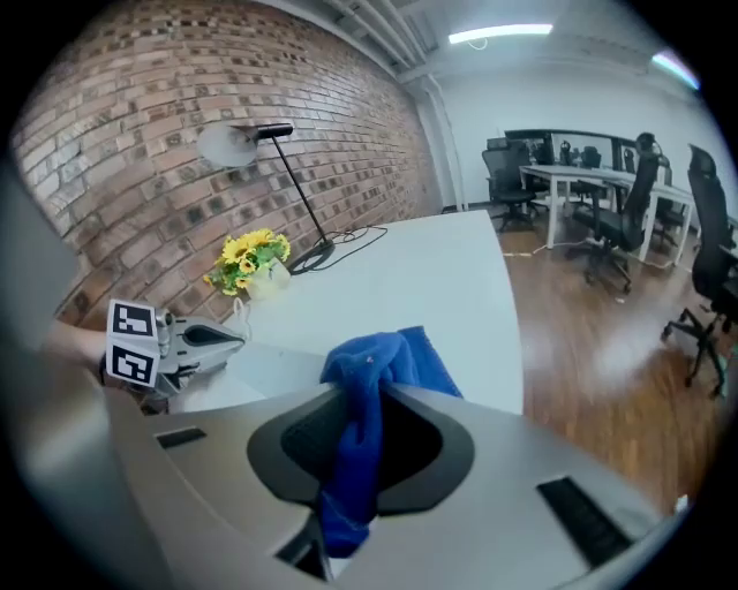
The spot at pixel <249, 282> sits 14.6 inches from the camera.
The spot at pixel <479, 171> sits 91.9 inches from the camera.
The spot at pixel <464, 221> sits 16.1 inches from the camera.
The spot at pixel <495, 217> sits 82.5 inches from the camera.
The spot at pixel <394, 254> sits 14.8 inches from the camera.
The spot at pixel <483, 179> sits 93.8 inches from the camera.
